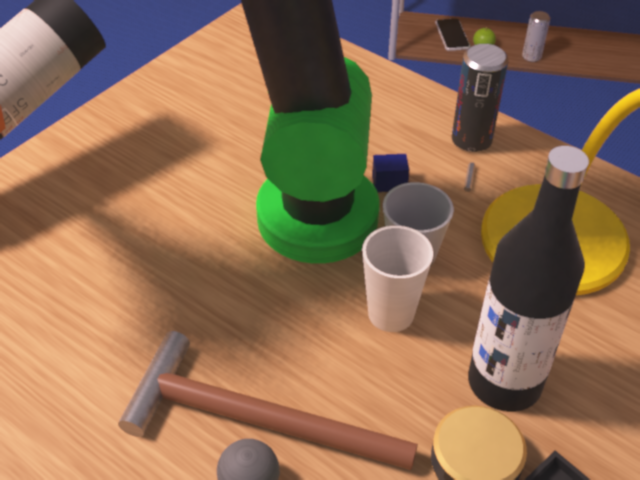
Prompt: Camera-to-bottle at (x=530, y=292) range?
Response: 29.2 inches

Prompt: Camera-to-can at (x=478, y=446) range?
Response: 31.9 inches

Prompt: Camera-to-cup at (x=396, y=259) range?
Response: 36.7 inches

Prompt: Camera-to-surface at (x=316, y=201) range?
Response: 38.1 inches

